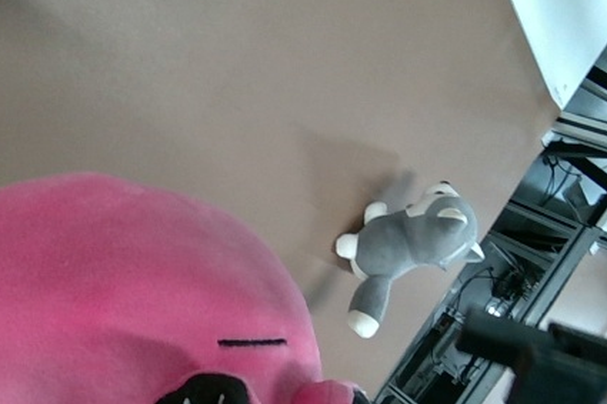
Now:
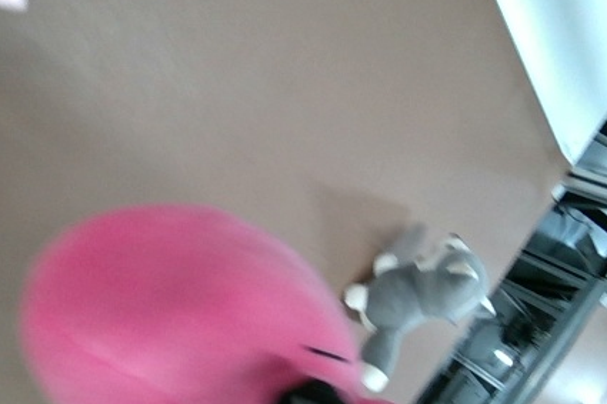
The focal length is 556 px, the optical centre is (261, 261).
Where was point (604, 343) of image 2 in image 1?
[593, 291]
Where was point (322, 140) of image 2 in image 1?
[308, 84]
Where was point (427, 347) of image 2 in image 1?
[418, 296]
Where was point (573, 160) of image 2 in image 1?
[562, 105]
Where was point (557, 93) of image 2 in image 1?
[547, 34]
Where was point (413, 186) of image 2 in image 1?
[402, 132]
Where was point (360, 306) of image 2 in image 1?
[351, 254]
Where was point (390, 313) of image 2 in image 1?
[381, 260]
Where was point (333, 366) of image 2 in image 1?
moved
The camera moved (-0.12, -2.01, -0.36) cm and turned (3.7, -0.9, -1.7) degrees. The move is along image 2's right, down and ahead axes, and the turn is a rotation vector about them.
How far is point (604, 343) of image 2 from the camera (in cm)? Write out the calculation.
In image 1: (593, 291)
Lens distortion: small
Corrected for the turn = (593, 291) rotated by (-3.7, 0.9, 1.7) degrees = (605, 338)
Shift in y = 338 - 343 = -5 px, too small to triangulate
Depth by eye: about 185.6 cm
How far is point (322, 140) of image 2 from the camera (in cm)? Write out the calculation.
In image 1: (308, 84)
Lens distortion: small
Corrected for the turn = (308, 84) rotated by (-3.7, 0.9, 1.7) degrees = (321, 124)
Shift in y = 124 - 140 = -16 px
Pixels from centre = 124 - 261 = -137 px
Depth = (focal length * move down - pixels from centre * move ahead) / shift = (556 * (-2.01) - (-137) * (-0.36)) / (-16) = (-1117.56 - 49.32) / (-16) = -1166.88 / (-16) = 72.9 cm
